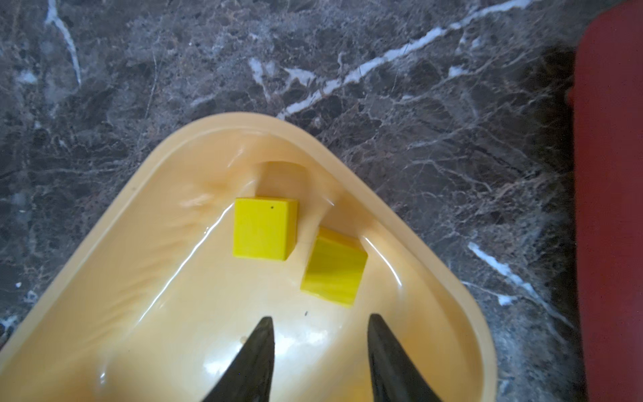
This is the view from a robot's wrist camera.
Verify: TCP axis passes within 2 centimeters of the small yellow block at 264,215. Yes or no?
No.
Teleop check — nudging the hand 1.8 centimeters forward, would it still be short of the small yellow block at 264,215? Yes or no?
Yes.
